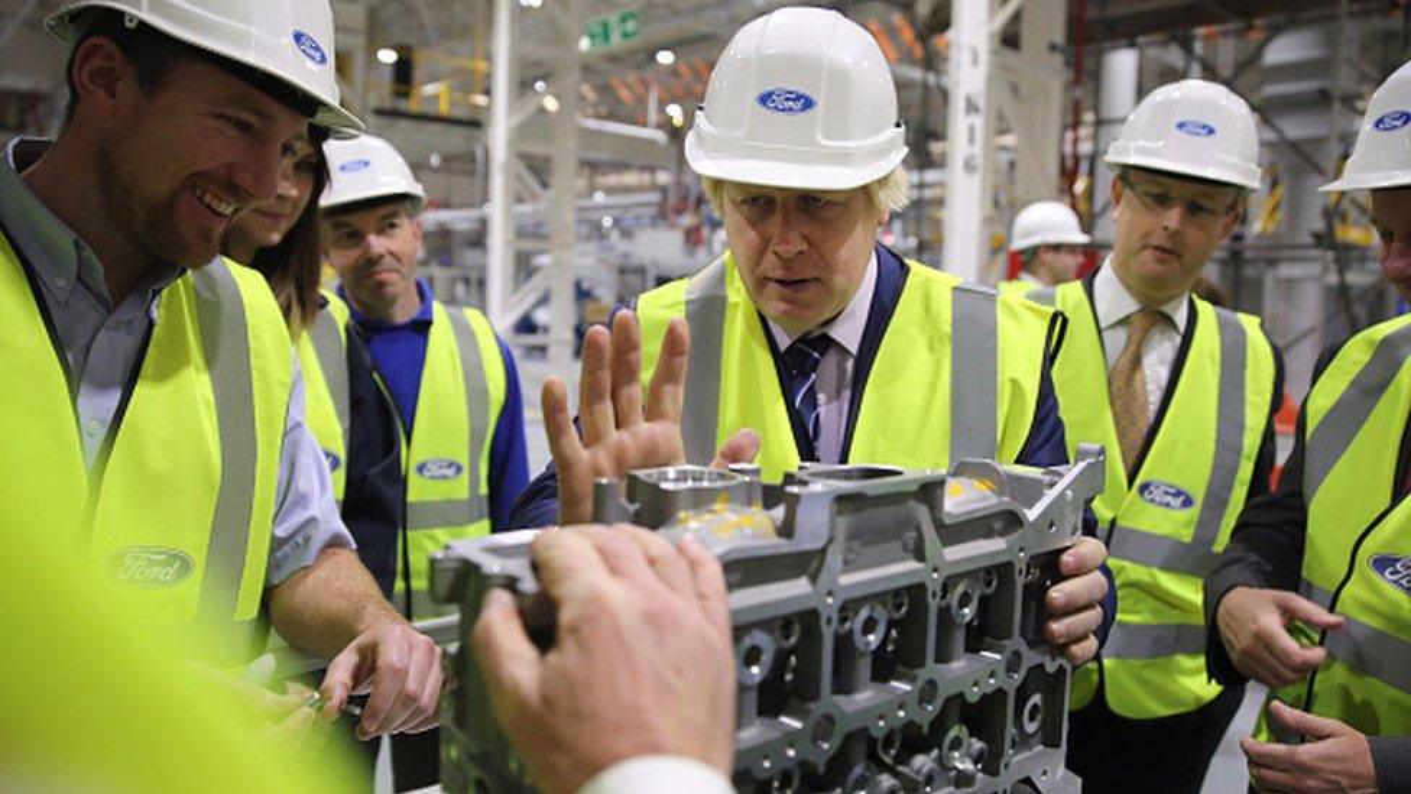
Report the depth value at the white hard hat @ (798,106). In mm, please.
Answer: 1608 mm.
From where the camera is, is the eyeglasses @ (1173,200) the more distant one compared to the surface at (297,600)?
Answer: Yes.
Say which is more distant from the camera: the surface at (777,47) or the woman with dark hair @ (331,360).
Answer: The woman with dark hair @ (331,360).
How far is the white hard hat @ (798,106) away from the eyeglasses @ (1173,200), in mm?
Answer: 813 mm.
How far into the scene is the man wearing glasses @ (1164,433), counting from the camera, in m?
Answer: 2.057 m.
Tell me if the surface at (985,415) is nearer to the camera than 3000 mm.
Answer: Yes.
